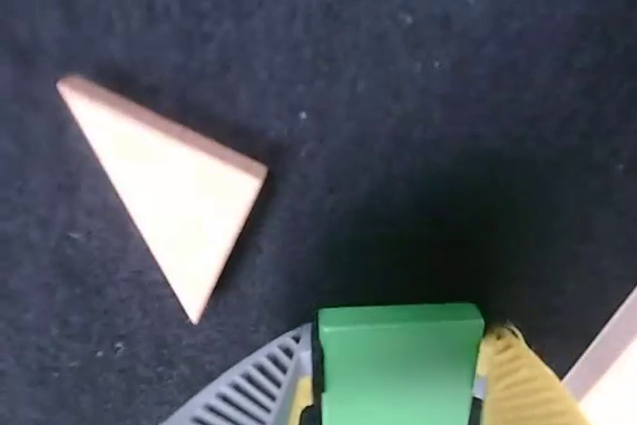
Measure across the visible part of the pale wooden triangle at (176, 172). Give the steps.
Real size: about 2.0 cm
Endpoints: (124, 203), (223, 146)
Apparent size = sqrt((223 - 124)^2 + (203 - 146)^2) = 114 px
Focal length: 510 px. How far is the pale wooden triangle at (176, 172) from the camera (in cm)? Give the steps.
Depth = focal length * real size / apparent size = 510 * 2.0 / 114 = 8.9 cm
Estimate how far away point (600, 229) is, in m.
0.10
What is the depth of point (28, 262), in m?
0.10
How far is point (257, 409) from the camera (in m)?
0.10
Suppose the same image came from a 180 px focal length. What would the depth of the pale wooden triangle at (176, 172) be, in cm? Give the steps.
Depth = focal length * real size / apparent size = 180 * 2.0 / 114 = 3.2 cm
